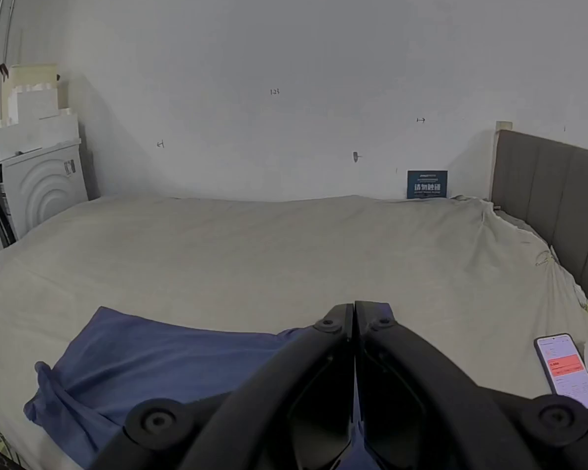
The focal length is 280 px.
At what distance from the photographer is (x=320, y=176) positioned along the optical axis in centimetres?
117.6

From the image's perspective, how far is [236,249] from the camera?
2.647 ft

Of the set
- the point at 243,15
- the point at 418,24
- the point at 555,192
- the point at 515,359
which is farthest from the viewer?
the point at 243,15

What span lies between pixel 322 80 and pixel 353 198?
1.660ft

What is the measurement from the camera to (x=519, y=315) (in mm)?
397

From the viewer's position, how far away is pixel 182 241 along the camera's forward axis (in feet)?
2.850

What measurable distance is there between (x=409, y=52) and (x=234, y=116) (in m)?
0.794

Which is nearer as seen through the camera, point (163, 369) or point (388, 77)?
point (163, 369)

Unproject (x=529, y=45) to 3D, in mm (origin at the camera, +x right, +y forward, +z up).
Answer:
(957, 680, 773)

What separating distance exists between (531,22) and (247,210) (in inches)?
57.93

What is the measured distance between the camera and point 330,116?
105.6cm

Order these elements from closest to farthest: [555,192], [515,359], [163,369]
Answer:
[515,359]
[163,369]
[555,192]

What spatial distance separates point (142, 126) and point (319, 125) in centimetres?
95.3

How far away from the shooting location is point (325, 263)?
70.1 cm

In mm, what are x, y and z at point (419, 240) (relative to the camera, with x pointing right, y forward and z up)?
(348, 736, -23)

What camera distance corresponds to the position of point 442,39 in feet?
2.619

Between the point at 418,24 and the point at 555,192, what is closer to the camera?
the point at 555,192

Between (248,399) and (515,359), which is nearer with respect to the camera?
(248,399)

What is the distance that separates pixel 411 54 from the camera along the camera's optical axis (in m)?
0.862

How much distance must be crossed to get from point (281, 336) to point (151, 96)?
1.321 m

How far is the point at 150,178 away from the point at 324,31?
1.147 metres

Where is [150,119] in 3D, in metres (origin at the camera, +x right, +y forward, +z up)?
(-0.772, 1.268, 0.546)

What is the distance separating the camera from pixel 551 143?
1.631 ft
